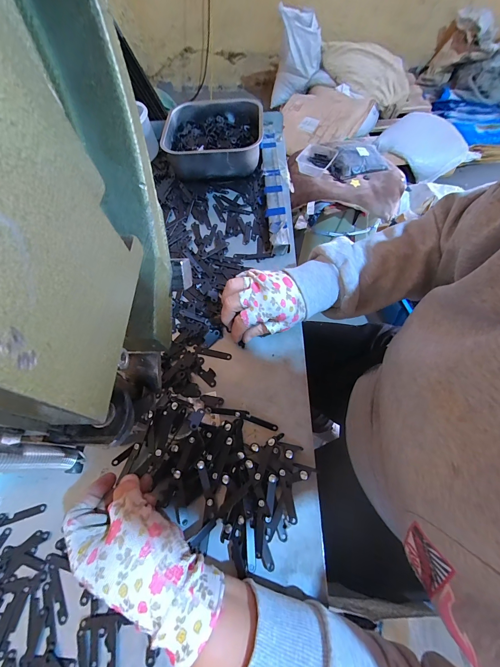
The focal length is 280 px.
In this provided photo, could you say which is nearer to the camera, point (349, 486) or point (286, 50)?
point (349, 486)

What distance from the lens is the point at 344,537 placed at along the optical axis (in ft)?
1.614

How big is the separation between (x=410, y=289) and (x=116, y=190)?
1.139 feet

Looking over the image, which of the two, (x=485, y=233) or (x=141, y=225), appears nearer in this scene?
(x=141, y=225)

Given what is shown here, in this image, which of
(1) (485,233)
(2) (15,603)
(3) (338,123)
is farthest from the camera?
(3) (338,123)

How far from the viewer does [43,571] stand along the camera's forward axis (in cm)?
28.1

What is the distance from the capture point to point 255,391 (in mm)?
351

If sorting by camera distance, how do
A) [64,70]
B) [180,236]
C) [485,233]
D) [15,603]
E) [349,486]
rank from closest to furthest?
1. [64,70]
2. [485,233]
3. [15,603]
4. [180,236]
5. [349,486]

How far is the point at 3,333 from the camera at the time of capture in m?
0.072

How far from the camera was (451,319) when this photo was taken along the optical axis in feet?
0.904

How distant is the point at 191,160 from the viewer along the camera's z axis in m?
0.490

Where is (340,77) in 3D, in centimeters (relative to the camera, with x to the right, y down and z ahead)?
(57.0, -160.6, 177.5)

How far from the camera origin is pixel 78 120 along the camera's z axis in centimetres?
13.9

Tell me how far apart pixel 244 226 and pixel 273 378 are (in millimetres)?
266

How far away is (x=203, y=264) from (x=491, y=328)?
0.353m

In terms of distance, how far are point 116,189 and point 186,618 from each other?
0.903ft

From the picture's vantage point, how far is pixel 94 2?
11.5 cm

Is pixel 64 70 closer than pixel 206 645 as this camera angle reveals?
Yes

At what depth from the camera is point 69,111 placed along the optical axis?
0.136 metres

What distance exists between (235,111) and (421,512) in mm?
699

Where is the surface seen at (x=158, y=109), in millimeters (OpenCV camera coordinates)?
(-466, -1136, 1438)

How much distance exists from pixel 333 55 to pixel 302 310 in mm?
2324

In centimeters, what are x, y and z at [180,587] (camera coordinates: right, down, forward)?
(-4.9, 17.9, 20.0)
